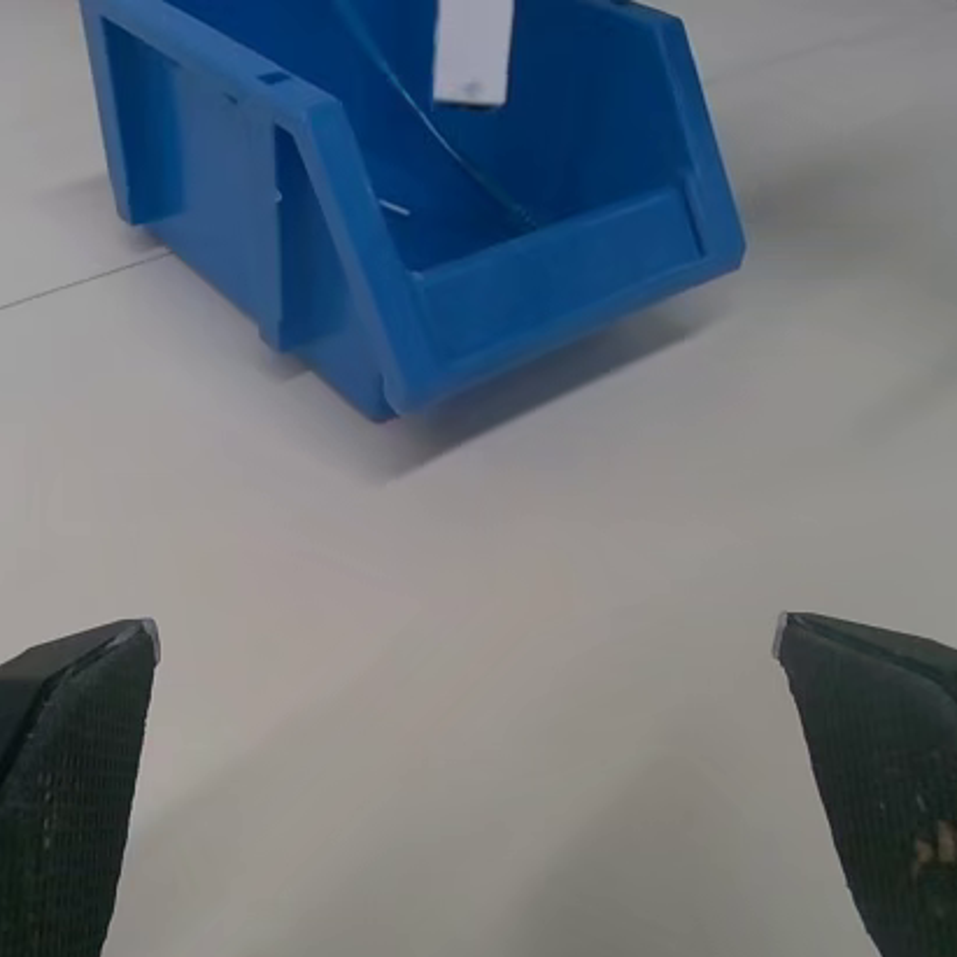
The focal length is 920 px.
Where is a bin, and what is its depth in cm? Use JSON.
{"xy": [534, 266], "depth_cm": 24.2}
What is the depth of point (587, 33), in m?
0.271
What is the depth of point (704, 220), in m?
0.268
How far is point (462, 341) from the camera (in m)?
0.233
